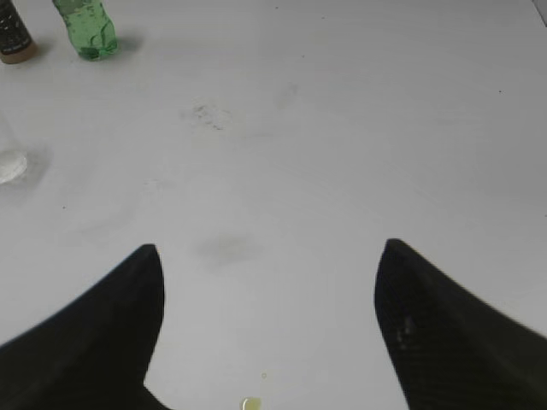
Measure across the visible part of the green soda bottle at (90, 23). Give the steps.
Actual size ≈ 5.3 cm
Opposite edges: (69, 33), (107, 16)
Size in the image = √((107 - 69)² + (33 - 16)²) = 42 px
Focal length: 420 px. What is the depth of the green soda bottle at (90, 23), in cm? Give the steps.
Depth = focal length · actual size / size in the image = 420 · 5.3 / 42 = 53.0 cm
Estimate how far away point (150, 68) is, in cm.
55.3
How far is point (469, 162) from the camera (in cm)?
42.0
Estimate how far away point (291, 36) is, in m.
0.577
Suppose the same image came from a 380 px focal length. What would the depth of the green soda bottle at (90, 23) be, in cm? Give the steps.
Depth = focal length · actual size / size in the image = 380 · 5.3 / 42 = 48.0 cm
